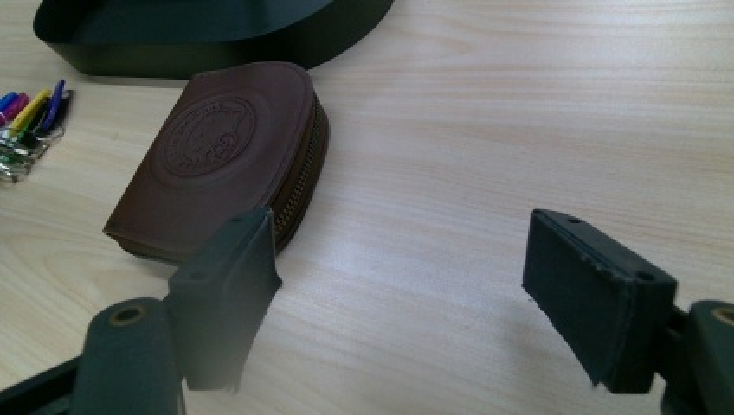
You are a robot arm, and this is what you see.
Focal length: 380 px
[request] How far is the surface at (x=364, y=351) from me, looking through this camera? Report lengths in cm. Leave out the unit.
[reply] 13.6
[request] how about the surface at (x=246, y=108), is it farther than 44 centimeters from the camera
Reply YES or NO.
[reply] NO
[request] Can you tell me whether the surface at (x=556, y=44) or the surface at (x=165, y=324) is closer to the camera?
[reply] surface at (x=165, y=324)
